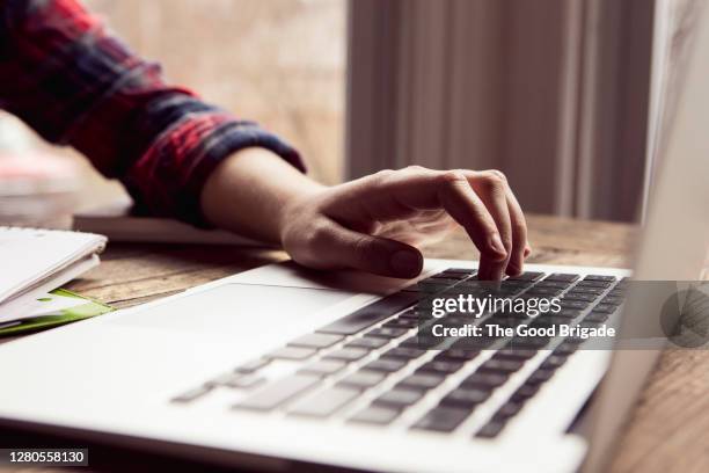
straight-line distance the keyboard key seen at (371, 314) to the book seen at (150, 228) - 0.415 metres
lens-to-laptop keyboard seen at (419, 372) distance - 0.592 metres
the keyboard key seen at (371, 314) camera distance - 0.712 metres
